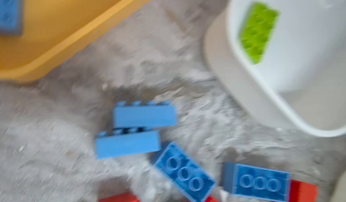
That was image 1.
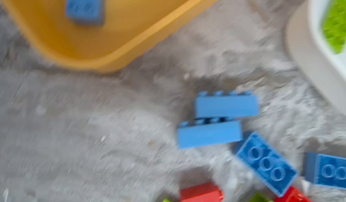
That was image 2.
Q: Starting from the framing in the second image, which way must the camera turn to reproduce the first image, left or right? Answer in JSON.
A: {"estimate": "right"}
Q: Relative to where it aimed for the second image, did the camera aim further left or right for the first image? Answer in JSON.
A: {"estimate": "right"}
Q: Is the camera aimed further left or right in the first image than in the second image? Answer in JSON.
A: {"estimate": "right"}
